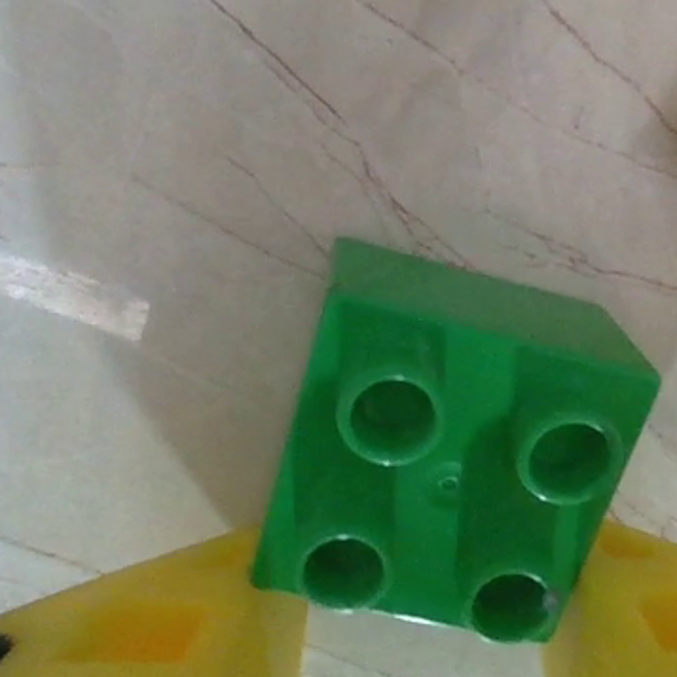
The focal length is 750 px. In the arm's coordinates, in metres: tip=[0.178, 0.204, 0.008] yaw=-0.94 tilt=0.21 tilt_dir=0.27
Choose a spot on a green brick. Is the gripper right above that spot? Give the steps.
Green brick: at (454, 450)
Where the gripper would land: (418, 552)
Error right in the image ≈ 0.003 m
Error up in the image ≈ 0.024 m
Image right, in the arm's axes = (cos(yaw), sin(yaw)) = (cos(-0.94), sin(-0.94)) = (0.590, -0.808)
Image up, in the arm's axes = (-sin(yaw), cos(yaw)) = (0.808, 0.590)
Move = error right * image right + error up * image up = 0.003 * (0.590, -0.808) + 0.024 * (0.808, 0.590) = (0.021, 0.012) m
New position = tip + move = (0.178, 0.204) + (0.021, 0.012) = (0.199, 0.216) m
Distance to move = sqrt(0.021^2 + 0.012^2) = 0.024 m
Lined up (within 0.02 m)? 0.024 >= 0.02, so no
